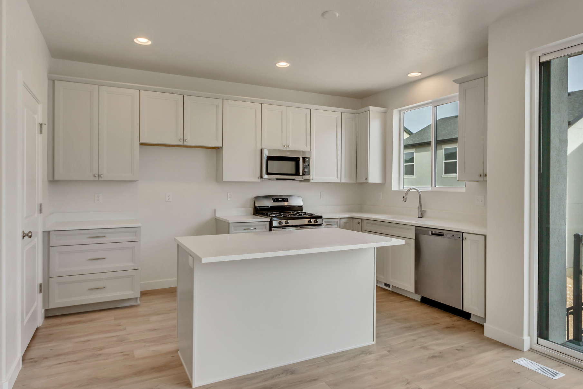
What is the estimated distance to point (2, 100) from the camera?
2006mm

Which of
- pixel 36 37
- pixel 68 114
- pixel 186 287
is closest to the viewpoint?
pixel 186 287

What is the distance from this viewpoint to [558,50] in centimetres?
259

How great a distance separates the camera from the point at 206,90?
4.50 m

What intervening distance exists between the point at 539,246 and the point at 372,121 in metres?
2.73

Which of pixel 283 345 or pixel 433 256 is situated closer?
pixel 283 345

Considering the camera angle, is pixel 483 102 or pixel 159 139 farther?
pixel 159 139

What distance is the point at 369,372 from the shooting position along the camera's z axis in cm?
249

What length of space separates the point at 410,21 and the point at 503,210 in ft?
5.52

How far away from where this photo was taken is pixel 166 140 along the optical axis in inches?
159

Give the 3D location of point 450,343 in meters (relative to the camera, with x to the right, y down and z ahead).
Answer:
(1.28, 1.19, 2.96)

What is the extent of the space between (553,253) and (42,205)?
4.24 metres

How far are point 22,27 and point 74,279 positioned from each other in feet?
7.29

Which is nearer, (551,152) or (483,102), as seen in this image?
(551,152)

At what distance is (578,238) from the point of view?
2.56 meters

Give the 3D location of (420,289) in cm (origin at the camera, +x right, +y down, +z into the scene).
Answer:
(137, 101, 391)

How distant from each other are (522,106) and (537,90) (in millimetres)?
164

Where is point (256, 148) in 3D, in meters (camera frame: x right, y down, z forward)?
(-0.44, -0.58, 4.52)

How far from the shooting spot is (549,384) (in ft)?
7.68

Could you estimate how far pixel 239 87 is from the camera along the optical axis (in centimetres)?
471

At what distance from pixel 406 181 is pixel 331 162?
3.44 feet

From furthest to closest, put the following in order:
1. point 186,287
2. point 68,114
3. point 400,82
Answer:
1. point 400,82
2. point 68,114
3. point 186,287

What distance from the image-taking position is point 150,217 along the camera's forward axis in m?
4.31
